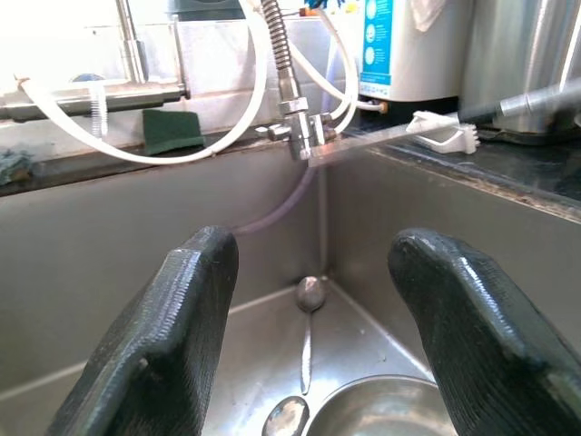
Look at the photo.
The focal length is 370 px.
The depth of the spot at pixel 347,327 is 454 millimetres.
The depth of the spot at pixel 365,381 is 348 millimetres.
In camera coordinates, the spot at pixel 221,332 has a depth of 86 millimetres.
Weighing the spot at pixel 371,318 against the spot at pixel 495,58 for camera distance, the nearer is the spot at pixel 495,58.
